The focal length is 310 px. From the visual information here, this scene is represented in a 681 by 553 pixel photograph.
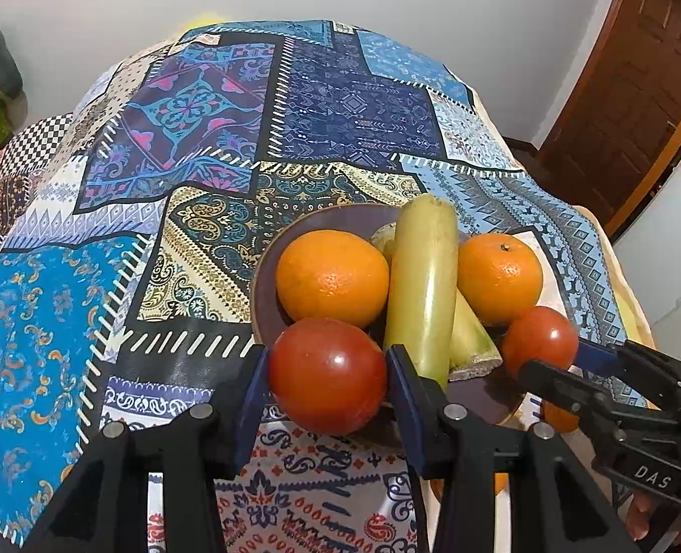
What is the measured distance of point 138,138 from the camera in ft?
0.849

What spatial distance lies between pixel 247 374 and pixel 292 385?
0.016 meters

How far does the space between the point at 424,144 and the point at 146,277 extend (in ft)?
1.080

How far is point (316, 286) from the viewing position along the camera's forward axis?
14.8 centimetres

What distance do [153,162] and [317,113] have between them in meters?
0.189

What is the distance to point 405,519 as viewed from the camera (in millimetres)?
116

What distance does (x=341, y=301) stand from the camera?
0.490ft

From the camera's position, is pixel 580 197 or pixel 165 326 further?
pixel 580 197

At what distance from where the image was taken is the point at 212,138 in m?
0.262

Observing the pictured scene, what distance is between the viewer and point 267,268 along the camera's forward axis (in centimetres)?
18.4

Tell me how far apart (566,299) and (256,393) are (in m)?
0.253

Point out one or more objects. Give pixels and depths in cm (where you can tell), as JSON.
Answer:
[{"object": "wooden door", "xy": [631, 102]}, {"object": "brown plate", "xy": [330, 217], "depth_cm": 23.3}, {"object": "patchwork cloth", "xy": [179, 152], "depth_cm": 25.8}, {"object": "red tomato", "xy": [327, 375], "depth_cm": 9.9}]

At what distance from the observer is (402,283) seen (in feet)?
0.477

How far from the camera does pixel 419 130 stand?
349 millimetres

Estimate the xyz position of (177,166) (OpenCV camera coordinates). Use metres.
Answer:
(-0.151, -0.103, 0.246)

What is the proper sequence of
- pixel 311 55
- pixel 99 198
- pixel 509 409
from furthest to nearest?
pixel 311 55 > pixel 99 198 > pixel 509 409

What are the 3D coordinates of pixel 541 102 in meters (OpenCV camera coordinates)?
(1.372, -1.171, 1.505)

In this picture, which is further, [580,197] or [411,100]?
[580,197]
